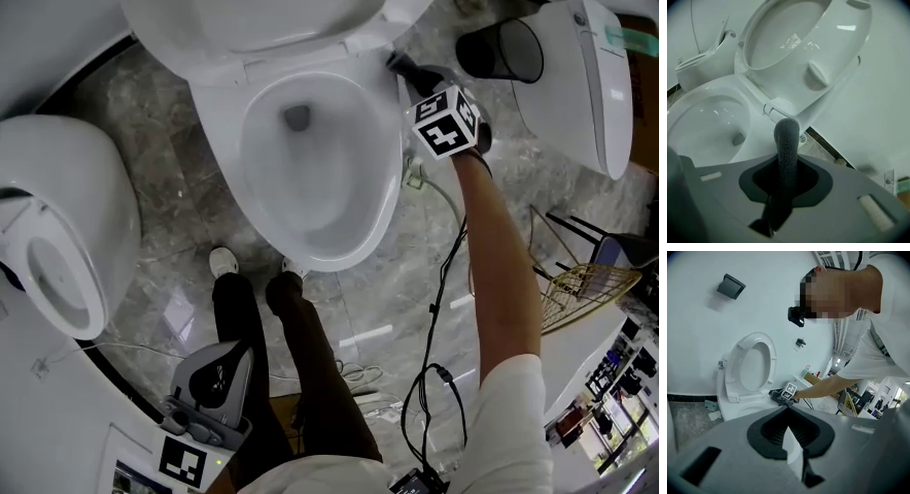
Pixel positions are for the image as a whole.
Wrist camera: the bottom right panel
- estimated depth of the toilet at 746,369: 40.4 centimetres
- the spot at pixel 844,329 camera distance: 184.2 centimetres
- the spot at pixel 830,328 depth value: 199.0 centimetres
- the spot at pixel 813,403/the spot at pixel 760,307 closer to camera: the spot at pixel 760,307
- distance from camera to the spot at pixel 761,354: 47.5 centimetres
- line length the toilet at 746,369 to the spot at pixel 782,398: 32.7 centimetres
